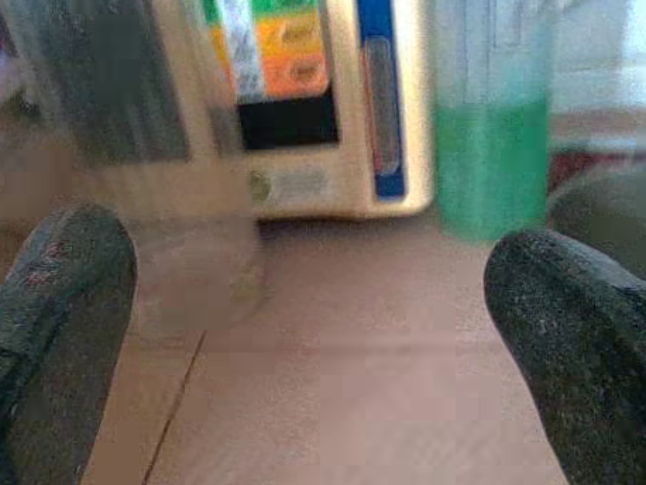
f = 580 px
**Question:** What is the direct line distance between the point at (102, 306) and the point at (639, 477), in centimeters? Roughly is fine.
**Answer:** 7 cm

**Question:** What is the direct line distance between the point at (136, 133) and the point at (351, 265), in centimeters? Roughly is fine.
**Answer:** 14 cm

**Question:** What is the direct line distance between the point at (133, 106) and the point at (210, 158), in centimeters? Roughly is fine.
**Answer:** 5 cm

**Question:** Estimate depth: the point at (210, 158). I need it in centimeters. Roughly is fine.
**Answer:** 28 cm

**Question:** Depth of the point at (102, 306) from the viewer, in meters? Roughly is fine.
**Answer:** 0.08 m

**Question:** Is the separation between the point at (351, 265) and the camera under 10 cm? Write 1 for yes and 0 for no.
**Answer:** 0

